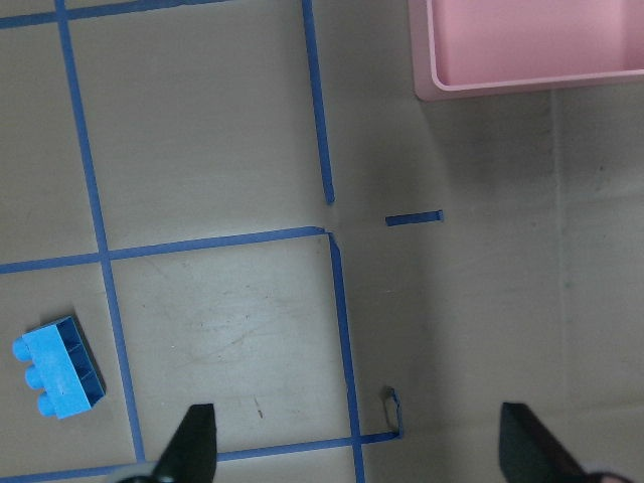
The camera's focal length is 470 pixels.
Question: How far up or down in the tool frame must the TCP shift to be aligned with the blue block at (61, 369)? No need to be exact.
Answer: Move the gripper 105 mm down.

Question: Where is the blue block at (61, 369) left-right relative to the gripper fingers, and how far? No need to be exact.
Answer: Best guess: 281 mm to the left.

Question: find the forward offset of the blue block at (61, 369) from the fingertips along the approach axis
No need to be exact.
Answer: The blue block at (61, 369): 299 mm.

